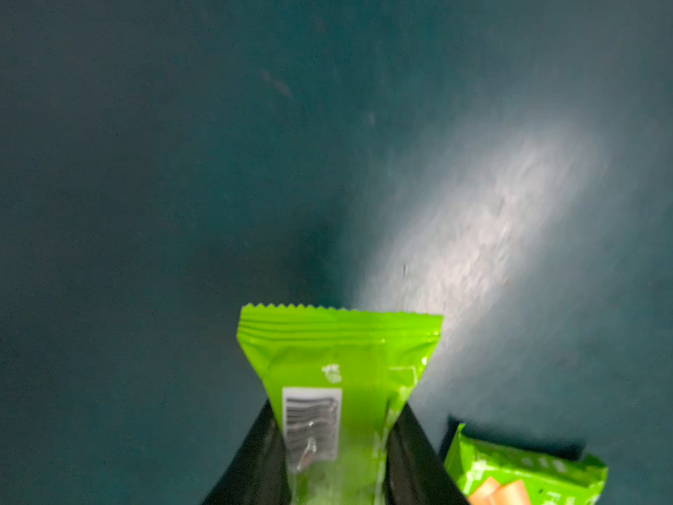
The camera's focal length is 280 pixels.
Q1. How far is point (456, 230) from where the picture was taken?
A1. about 12.2 centimeters

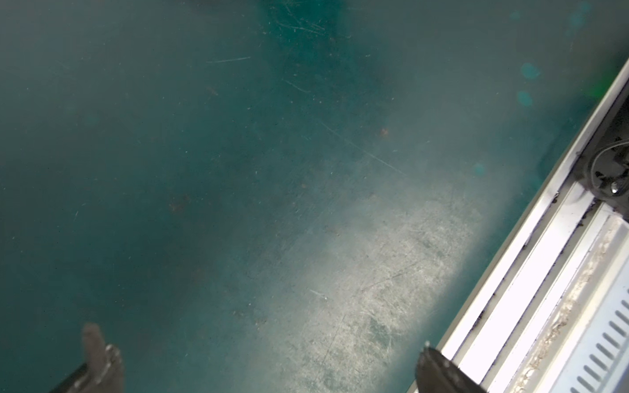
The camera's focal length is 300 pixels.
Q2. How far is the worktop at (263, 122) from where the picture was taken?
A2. about 28.6 centimeters

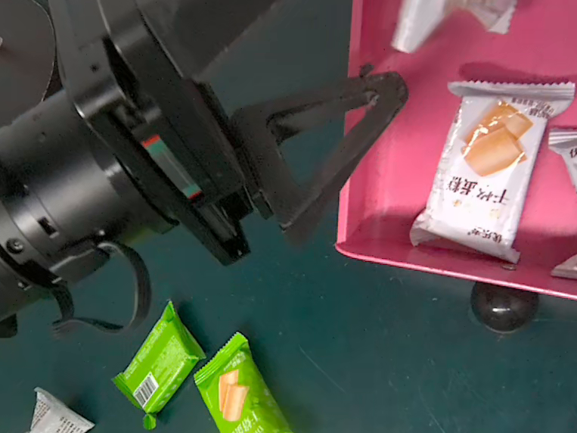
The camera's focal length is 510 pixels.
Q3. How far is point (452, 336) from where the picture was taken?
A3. about 30.0 centimeters

